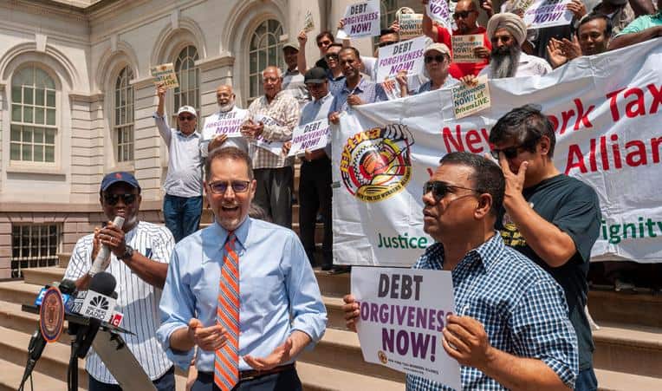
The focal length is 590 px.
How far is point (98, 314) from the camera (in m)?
2.25
